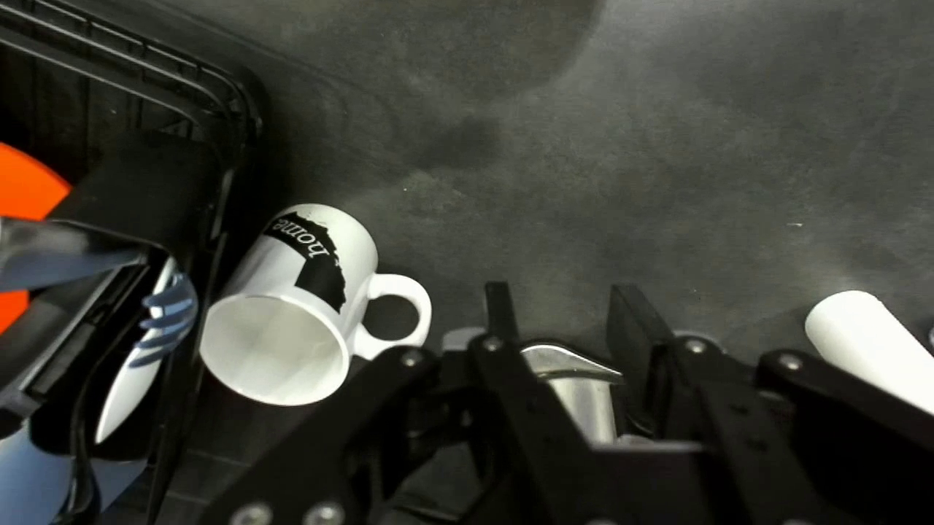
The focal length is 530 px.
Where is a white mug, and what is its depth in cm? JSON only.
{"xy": [283, 336], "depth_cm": 31.0}
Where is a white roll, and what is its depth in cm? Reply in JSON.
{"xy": [857, 334], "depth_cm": 36.7}
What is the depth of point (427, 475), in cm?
51.0
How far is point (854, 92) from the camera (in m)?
0.314
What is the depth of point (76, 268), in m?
0.202
